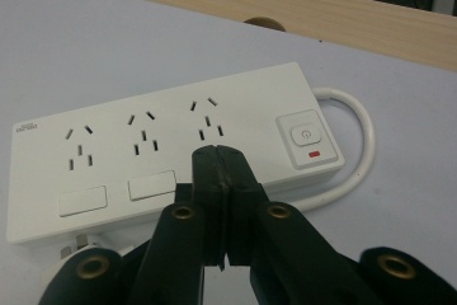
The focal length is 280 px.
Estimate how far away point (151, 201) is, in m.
0.167
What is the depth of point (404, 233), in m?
0.172
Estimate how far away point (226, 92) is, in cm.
19.5
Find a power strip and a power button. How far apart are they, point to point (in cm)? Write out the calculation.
Power strip: pixel (100, 162), depth ≈ 18.0 cm
Power button: pixel (305, 132), depth ≈ 17.6 cm
Difference across the image ≈ 13.3 cm
Depth difference = 18.0 − 17.6 = 0.4 cm
Total distance = √(difference across the image² + depth difference²) = √(13.3² + 0.4²) = 13.3 cm
